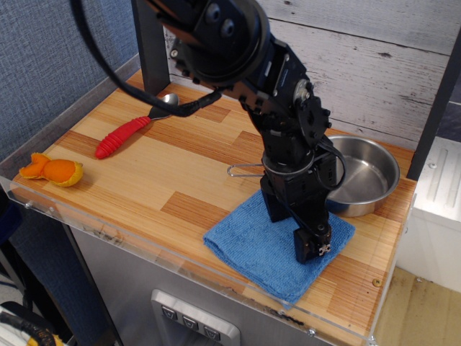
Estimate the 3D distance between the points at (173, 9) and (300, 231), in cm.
22.0
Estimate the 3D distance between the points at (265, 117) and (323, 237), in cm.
10.6
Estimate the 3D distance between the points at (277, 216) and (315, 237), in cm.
7.9
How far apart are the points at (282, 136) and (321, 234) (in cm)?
8.4
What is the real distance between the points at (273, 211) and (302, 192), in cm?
7.4
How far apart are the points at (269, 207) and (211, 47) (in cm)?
23.7
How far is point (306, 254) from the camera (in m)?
0.366
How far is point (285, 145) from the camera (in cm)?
31.5
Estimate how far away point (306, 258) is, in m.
0.374
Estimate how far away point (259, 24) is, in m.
0.220
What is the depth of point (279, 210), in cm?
42.5
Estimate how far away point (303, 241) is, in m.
0.353
